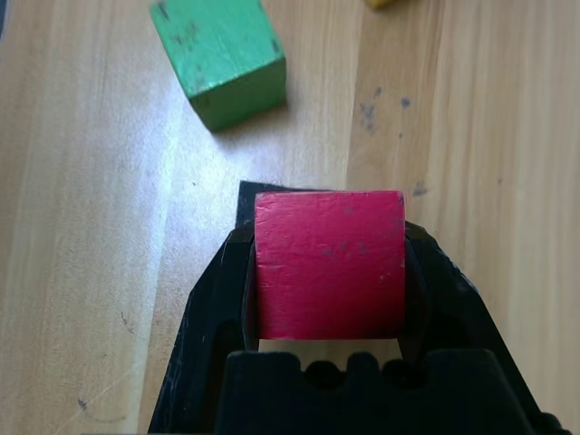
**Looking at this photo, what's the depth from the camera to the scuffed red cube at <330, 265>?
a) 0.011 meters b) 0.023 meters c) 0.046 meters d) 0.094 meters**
d)

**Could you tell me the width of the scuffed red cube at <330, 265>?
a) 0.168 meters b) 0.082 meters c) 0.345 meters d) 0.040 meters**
d)

